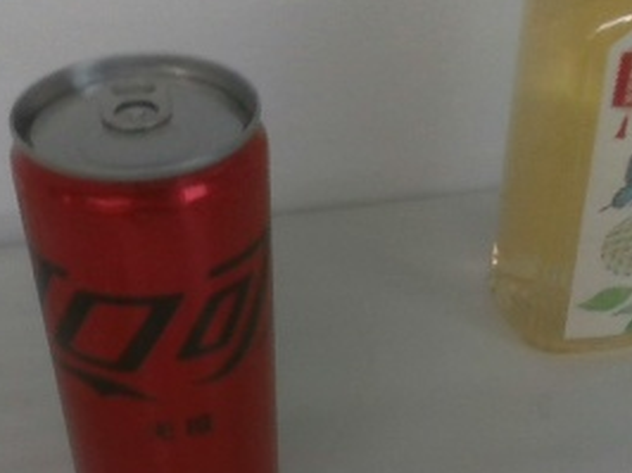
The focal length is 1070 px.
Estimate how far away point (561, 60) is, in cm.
32.1
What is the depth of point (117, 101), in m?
0.234
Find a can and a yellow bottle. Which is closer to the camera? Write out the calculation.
Can: pixel (153, 360), depth ≈ 23.4 cm
Yellow bottle: pixel (628, 153), depth ≈ 32.9 cm
Comparison: 23.4 < 32.9
Closer to the camera: can
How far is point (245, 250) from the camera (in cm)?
23.0
